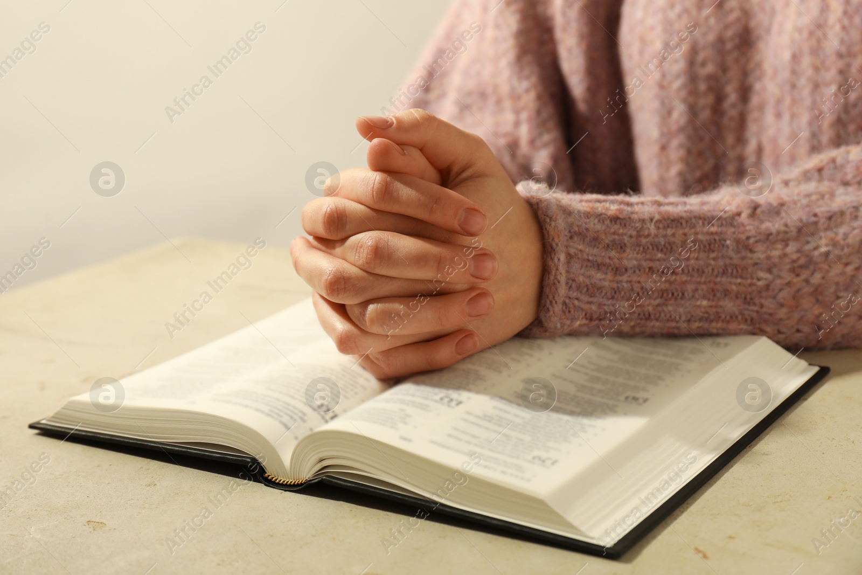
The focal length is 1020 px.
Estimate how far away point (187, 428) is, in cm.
38.0
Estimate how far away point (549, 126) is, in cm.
54.9
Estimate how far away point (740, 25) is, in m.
0.524
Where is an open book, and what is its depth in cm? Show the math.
Location: (465, 421)
Edge pixels: (43, 421), (785, 409)
Apparent span = √((785 - 43)² + (421 - 409)²) = 742 px
Actual span ≈ 27.5 cm
Distance from the camera = focal length × actual span / apparent span = 1020 × 27.5 / 742 = 37.8 cm
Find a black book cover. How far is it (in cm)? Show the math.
Location: (456, 511)
Edge pixels: (34, 427), (788, 409)
Apparent span = √((788 - 34)² + (427 - 409)²) = 754 px
Actual span ≈ 25.5 cm
Distance from the camera = focal length × actual span / apparent span = 1020 × 25.5 / 754 = 34.5 cm
